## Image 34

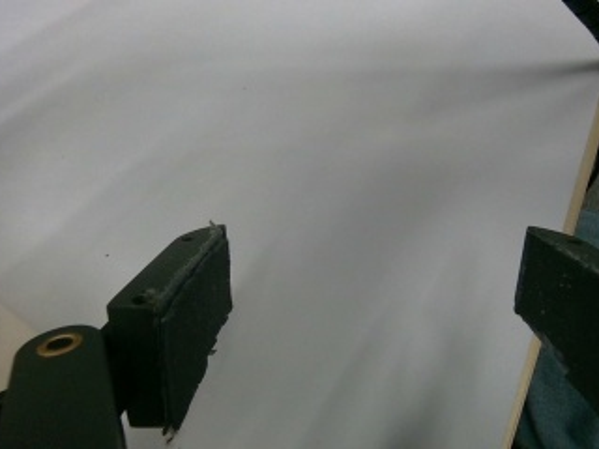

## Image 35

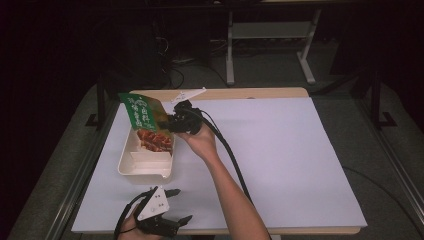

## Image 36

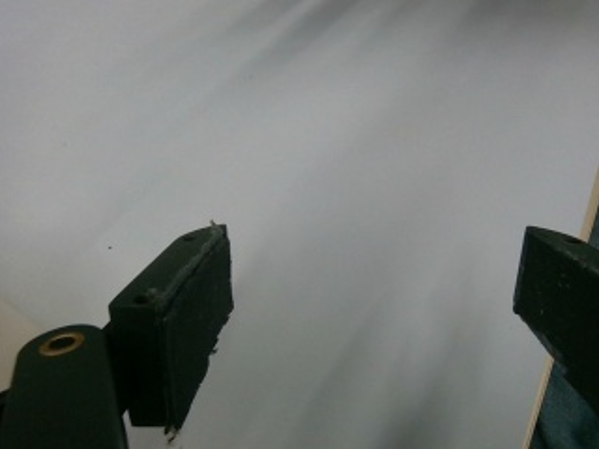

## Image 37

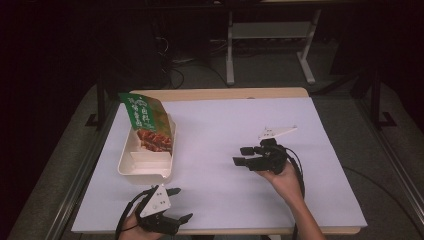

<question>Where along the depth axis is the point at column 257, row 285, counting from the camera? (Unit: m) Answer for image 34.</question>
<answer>Roughly 0.174 metres.</answer>
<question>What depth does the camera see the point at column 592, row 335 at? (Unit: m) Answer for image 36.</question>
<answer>Looks like 0.069 metres.</answer>
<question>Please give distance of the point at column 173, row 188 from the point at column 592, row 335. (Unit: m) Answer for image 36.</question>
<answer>Best guess: 0.181 metres.</answer>
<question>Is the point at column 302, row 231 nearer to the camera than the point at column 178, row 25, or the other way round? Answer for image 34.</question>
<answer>The point at column 302, row 231 sits closer.</answer>
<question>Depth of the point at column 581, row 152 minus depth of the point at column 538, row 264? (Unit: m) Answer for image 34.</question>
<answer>The point at column 581, row 152 is farther by 0.099 metres.</answer>
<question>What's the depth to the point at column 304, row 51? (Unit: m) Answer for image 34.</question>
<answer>Approximately 0.274 metres.</answer>
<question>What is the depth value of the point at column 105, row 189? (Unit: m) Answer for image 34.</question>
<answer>Estimated at 0.223 metres.</answer>
